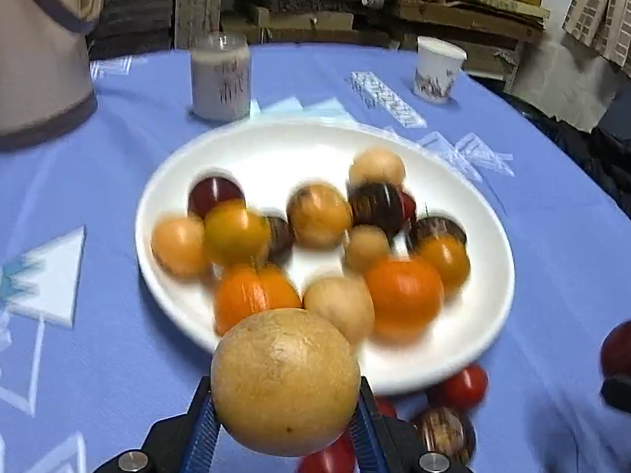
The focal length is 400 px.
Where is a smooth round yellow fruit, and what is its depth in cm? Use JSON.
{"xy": [284, 370], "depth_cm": 9.2}
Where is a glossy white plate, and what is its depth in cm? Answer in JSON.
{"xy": [270, 155], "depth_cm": 32.6}
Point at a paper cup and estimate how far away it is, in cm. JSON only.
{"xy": [438, 62], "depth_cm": 44.6}
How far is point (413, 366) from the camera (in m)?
0.20
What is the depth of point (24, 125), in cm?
34.7
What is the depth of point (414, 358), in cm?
21.2
